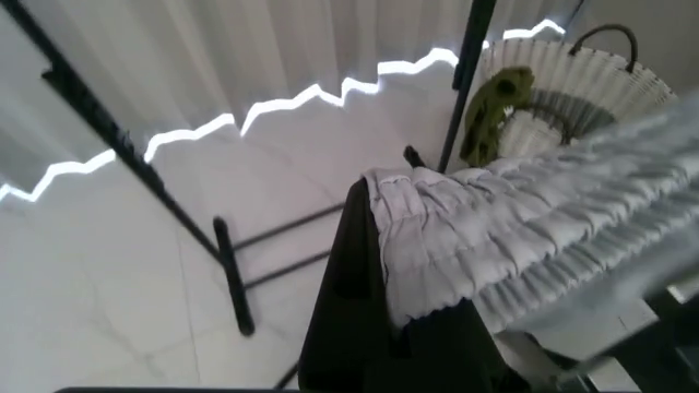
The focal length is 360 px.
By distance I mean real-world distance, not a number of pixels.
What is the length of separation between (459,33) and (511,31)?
0.298 meters

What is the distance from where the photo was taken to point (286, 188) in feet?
4.169

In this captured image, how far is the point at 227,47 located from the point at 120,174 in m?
0.628

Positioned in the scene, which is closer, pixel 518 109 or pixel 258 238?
pixel 518 109

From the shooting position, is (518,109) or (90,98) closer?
(90,98)

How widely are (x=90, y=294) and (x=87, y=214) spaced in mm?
311

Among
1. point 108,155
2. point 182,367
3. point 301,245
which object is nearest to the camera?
point 182,367

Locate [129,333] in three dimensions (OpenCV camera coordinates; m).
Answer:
(-0.635, 0.387, 1.016)

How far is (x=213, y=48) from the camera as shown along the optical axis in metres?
1.188

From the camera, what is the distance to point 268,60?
1315 mm

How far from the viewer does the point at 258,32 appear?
121.6cm

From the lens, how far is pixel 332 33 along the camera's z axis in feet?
4.189

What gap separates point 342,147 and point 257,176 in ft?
1.105

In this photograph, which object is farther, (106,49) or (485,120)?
(106,49)

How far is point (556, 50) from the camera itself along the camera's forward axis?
920mm

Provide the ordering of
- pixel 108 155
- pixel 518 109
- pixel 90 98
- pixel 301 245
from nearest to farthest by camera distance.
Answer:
pixel 90 98, pixel 518 109, pixel 301 245, pixel 108 155

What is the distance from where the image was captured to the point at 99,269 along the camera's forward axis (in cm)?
112.8

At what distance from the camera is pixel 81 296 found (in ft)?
3.545

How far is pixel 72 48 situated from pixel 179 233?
632mm

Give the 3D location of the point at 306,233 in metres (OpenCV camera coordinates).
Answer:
(-0.139, 0.110, 1.167)

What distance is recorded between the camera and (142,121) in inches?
51.68

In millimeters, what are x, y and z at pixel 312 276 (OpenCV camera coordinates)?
(-109, 236, 1083)

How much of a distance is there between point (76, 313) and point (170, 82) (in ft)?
2.629
